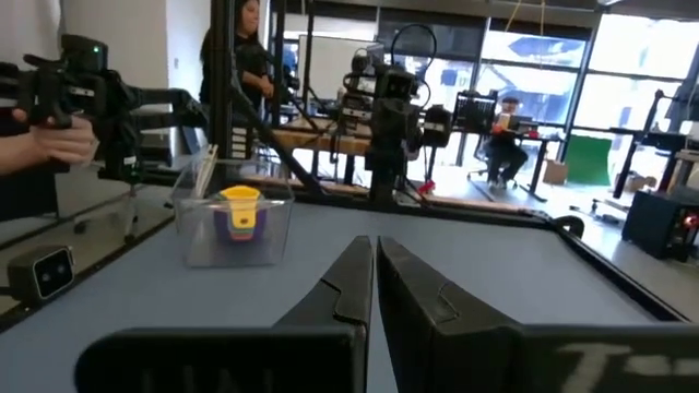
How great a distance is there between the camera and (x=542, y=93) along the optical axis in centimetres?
375.0

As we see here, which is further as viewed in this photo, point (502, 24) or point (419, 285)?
point (502, 24)

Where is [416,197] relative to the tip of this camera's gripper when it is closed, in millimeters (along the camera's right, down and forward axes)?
(140, -20, 662)

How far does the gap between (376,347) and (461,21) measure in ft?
12.94

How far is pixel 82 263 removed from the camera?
43.8 centimetres

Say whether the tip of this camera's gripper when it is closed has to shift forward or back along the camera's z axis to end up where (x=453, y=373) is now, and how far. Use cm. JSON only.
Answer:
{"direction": "back", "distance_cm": 5.9}

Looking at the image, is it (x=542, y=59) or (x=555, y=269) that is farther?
(x=542, y=59)

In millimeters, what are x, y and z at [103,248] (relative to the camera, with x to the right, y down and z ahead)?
(-329, 68, 475)

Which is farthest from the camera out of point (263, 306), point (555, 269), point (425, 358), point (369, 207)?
point (369, 207)

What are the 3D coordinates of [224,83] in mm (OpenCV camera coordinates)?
(-251, -234, 724)

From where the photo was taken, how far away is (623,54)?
361.2 cm

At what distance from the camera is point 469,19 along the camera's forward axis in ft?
11.73

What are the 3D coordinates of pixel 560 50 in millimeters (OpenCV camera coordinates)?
(2229, -1533, 3667)

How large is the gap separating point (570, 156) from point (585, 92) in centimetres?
71.3

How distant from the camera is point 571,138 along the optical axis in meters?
3.64

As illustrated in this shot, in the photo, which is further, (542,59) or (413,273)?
(542,59)

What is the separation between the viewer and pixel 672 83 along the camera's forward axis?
359.4 cm

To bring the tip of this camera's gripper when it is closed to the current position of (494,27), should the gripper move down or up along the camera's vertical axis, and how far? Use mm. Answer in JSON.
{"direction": "up", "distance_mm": 1756}

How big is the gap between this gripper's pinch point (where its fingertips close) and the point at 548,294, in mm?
469

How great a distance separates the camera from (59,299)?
373mm

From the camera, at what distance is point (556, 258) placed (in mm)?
599

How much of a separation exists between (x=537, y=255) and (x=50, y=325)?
2.172ft

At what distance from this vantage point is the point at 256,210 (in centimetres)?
46.3

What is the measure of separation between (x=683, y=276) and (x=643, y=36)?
2.56 meters

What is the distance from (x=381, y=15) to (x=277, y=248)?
3.63m

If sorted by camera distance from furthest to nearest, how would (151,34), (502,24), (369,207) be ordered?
(502,24), (151,34), (369,207)

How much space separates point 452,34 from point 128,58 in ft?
9.83
